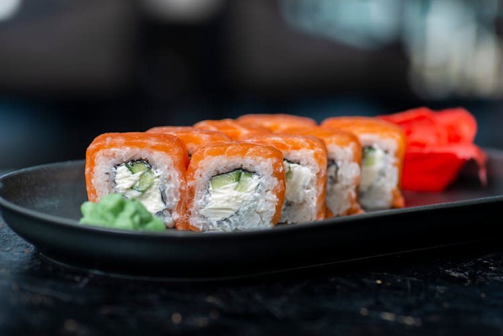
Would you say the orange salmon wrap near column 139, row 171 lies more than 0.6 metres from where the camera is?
no
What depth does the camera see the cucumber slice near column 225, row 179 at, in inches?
I'd say 15.4 inches.
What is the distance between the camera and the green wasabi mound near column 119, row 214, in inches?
13.8 inches or so.
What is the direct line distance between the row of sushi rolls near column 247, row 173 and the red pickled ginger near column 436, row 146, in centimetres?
Roughly 16.7 centimetres in a straight line.
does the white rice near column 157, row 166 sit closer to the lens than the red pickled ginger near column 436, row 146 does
yes
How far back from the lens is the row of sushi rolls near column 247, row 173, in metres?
Roughly 0.391 metres from the viewpoint.
